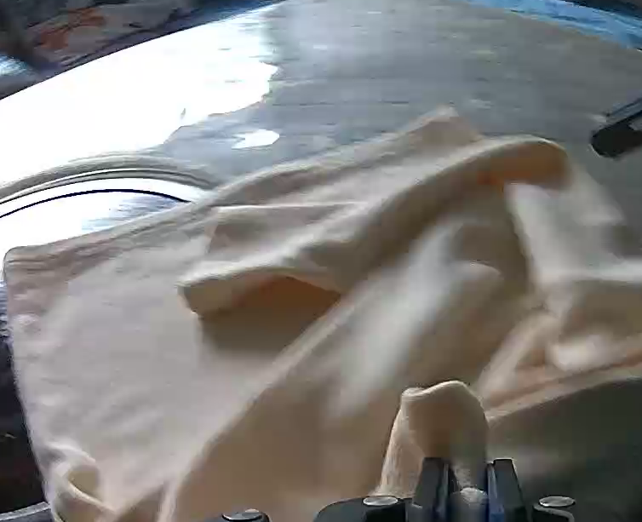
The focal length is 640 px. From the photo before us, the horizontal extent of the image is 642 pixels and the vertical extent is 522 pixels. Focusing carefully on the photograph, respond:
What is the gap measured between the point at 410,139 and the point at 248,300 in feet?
0.520

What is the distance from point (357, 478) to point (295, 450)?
0.020 m

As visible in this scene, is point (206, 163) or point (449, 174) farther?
point (206, 163)

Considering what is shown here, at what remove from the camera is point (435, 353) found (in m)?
0.206

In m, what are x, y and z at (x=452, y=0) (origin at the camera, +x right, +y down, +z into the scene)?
(0.144, -0.317, 0.711)

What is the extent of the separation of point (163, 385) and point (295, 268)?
7.1 centimetres

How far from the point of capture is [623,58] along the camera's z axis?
1.803ft

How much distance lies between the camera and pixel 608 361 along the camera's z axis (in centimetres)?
17.7

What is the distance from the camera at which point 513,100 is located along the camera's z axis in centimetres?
45.0

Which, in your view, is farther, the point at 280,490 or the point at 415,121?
the point at 415,121

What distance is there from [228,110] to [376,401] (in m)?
0.315

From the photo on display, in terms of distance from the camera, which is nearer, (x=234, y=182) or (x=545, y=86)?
(x=234, y=182)

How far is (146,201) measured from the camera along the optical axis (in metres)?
0.364

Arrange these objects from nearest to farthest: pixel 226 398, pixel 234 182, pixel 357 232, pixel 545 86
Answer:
pixel 226 398
pixel 357 232
pixel 234 182
pixel 545 86

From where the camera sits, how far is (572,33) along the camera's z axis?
61.1cm

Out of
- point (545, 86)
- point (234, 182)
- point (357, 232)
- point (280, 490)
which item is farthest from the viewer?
point (545, 86)

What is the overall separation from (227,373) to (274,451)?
0.218 ft

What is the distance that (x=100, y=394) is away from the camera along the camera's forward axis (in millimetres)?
242

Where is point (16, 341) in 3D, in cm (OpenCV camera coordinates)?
(-14.2, 3.3, 26.7)

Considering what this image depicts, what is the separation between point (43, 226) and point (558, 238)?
0.936 feet

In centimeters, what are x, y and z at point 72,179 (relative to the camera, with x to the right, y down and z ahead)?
(-16.6, -5.5, 39.6)

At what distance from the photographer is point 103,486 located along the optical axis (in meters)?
0.201

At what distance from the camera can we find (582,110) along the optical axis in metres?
0.438
